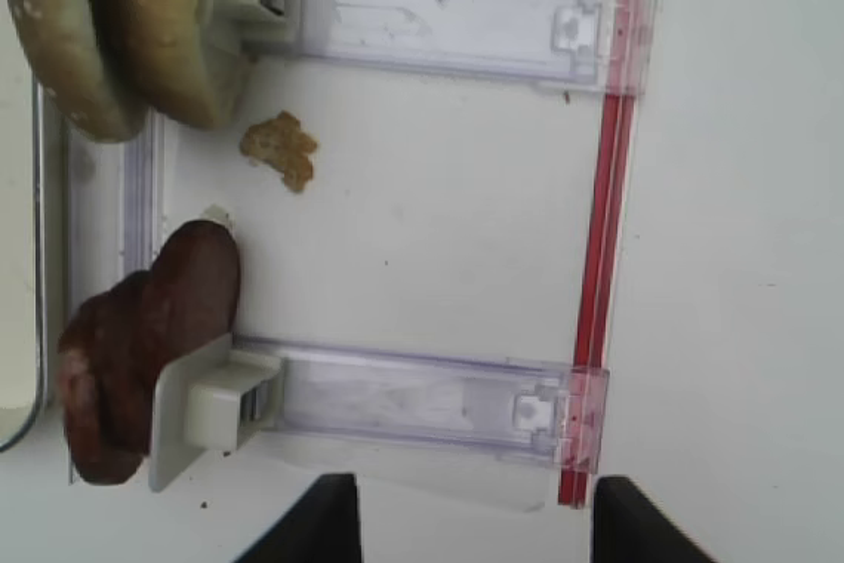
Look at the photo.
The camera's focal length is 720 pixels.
Operator: So how far away from us is the dark meat patties @ <142, 348> in this picture (meters)? Reply in plain English.
Robot: 0.208 m from the camera.
Operator: Which way is the dark meat patties @ <142, 348> from the fingertips, left or right, and how far (meters)? Reply in plain English.
Robot: Around 0.095 m to the left.
